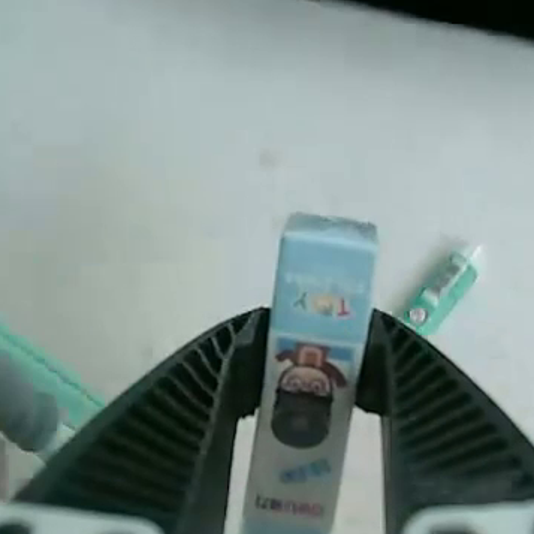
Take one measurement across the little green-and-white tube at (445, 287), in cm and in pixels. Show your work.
Actual size: about 2.4 cm
Edges: (426, 271), (459, 299)
Size in the image = sqrt((459 - 426)^2 + (299 - 271)^2) = 43 px
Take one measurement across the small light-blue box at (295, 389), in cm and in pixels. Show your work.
Actual size: about 1.7 cm
Edges: (264, 385), (353, 397)
Size in the image = sqrt((353 - 264)^2 + (397 - 385)^2) = 90 px
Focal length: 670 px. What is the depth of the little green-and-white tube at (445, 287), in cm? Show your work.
Depth = focal length * actual size / size in the image = 670 * 2.4 / 43 = 37.4 cm
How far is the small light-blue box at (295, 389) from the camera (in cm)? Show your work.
Depth = focal length * actual size / size in the image = 670 * 1.7 / 90 = 12.7 cm
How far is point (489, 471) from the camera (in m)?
0.088
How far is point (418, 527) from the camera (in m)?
0.077
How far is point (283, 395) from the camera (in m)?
0.129
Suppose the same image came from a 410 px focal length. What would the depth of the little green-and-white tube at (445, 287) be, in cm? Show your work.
Depth = focal length * actual size / size in the image = 410 * 2.4 / 43 = 22.9 cm
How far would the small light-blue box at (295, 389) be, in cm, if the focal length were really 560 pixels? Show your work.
Depth = focal length * actual size / size in the image = 560 * 1.7 / 90 = 10.6 cm
